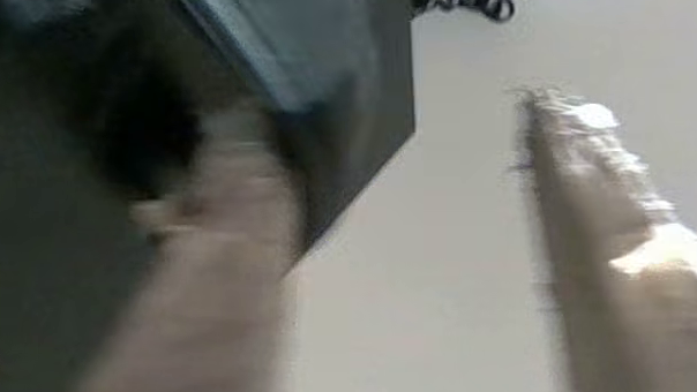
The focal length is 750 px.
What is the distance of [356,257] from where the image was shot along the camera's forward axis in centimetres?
47.8

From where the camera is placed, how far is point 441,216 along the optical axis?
460 millimetres

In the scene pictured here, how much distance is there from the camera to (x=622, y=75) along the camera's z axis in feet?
1.398

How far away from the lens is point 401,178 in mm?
471

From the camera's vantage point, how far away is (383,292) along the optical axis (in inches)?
18.48

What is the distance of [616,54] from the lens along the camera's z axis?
42.9 centimetres

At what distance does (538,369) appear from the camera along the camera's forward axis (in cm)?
42.9

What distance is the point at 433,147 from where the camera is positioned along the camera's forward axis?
1.526ft

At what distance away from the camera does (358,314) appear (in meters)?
0.474

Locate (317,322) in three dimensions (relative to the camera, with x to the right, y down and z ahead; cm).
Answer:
(-2.0, 8.1, 48.4)

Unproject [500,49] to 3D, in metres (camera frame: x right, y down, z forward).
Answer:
(0.093, -0.091, 0.455)
